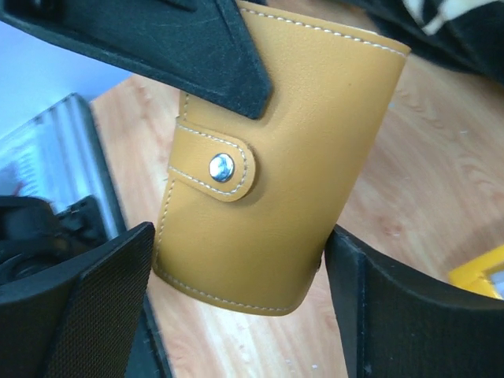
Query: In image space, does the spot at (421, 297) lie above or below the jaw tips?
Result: Below
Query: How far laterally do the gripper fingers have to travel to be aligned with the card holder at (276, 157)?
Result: Right: 1.4 cm
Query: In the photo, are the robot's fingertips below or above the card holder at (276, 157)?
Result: Below
